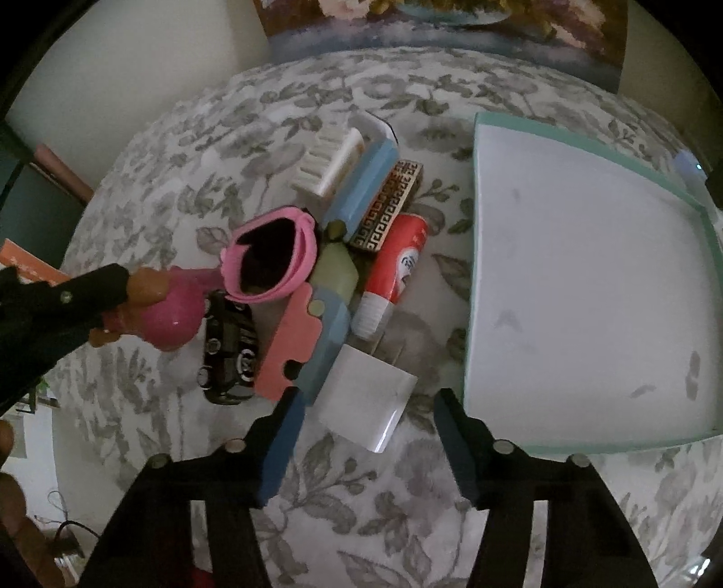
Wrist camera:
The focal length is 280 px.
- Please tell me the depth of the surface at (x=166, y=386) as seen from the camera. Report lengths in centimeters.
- Roughly 17.9 centimeters from the viewpoint.
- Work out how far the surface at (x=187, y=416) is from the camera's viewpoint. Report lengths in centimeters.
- Estimated at 16.8 centimeters.
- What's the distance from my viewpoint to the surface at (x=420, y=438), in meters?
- I'd estimate 0.139 meters.
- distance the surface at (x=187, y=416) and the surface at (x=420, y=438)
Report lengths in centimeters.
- They're about 16.6 centimeters apart.
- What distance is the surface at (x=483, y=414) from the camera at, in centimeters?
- It's 13.5 centimeters away.
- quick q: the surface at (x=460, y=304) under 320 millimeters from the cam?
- yes
